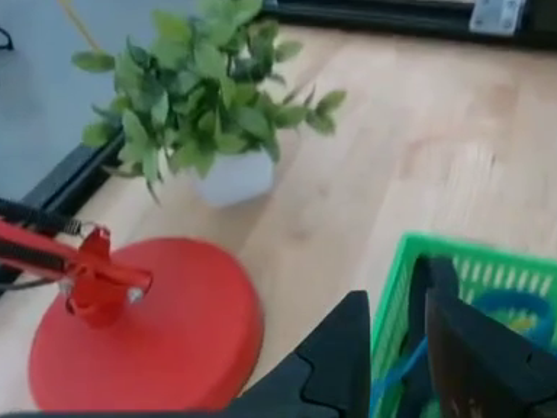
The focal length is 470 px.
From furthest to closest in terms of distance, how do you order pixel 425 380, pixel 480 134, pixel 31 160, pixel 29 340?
pixel 31 160, pixel 480 134, pixel 29 340, pixel 425 380

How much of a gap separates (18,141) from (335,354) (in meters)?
2.28

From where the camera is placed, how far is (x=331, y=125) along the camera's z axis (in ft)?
1.10

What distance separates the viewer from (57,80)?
2.38m

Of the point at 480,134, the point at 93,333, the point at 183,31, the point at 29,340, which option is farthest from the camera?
the point at 480,134

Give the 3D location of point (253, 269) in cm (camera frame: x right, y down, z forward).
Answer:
(-1.8, 4.6, 36.1)

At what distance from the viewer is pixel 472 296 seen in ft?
0.96

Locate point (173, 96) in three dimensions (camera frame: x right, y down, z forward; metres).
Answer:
(-0.065, -0.071, 0.313)

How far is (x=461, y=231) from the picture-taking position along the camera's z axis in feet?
1.14

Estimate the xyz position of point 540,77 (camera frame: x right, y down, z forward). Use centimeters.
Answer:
(27.5, -13.9, 46.1)

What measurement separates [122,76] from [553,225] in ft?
1.06

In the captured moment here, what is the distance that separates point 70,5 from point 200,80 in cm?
306.4

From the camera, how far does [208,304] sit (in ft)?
1.03

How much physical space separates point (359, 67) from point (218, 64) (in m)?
0.28

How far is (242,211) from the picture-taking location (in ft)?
1.32

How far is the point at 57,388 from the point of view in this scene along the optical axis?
0.29m

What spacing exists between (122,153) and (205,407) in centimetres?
17.1

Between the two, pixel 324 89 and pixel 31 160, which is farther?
pixel 31 160

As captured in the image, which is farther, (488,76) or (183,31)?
(488,76)

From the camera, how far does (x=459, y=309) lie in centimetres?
8.8

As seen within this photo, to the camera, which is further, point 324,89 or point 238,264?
point 324,89

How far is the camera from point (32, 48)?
262.8 cm

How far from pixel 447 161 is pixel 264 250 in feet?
0.59
